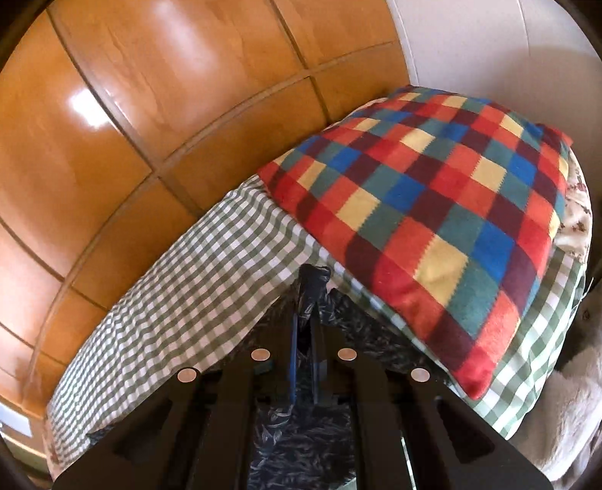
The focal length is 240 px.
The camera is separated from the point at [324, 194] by 28.9 centimetres.
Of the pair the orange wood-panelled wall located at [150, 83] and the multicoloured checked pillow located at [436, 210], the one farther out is the orange wood-panelled wall.
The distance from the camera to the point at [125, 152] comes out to 33.3 centimetres.
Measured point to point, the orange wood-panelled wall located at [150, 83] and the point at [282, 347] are 48.0 centimetres apart.
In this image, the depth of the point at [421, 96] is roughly 33.2 centimetres.
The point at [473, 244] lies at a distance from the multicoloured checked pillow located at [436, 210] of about 5.2 centimetres.
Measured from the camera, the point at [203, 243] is 43.2 centimetres away.
